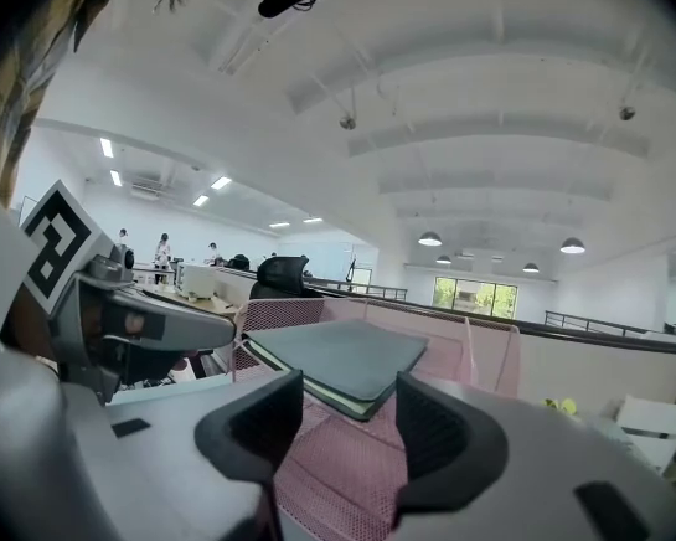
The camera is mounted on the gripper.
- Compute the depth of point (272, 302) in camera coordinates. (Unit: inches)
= 9.2
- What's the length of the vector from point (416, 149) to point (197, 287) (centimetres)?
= 371.3
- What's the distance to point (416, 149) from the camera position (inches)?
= 113.6
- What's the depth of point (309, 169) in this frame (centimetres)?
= 296.2
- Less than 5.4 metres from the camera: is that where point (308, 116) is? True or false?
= true
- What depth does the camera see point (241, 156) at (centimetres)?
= 214.7
